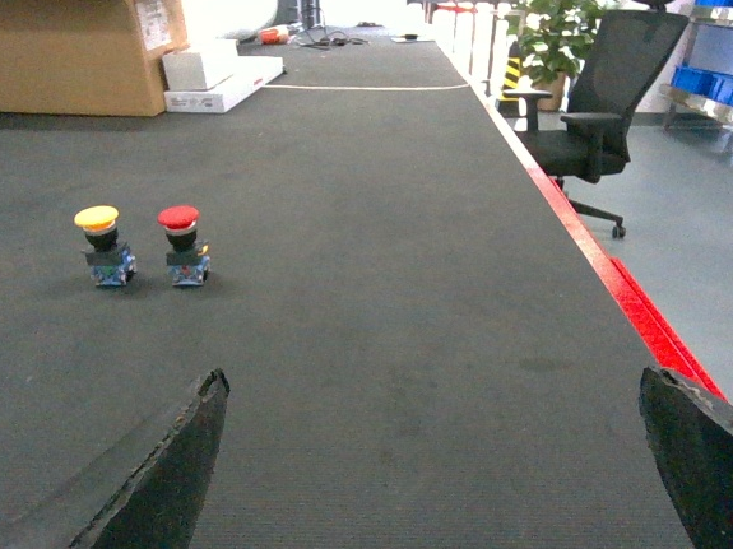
- Is the separation between the point at 64,449 and the camera under 0.1 m?
= no
- From this vantage point, how far off is the point at 107,270, in meters? Number only.
= 0.525
- The point at 648,334 is less than 0.2 m from camera, true?
= no
- Which is more close to camera, the point at 239,538 or the point at 68,522?
= point at 68,522
- What's the distance from my viewpoint to the point at 454,74, in meters? Number only.
= 1.603
- the depth at the point at 279,119, in meters? Number only.
= 1.125
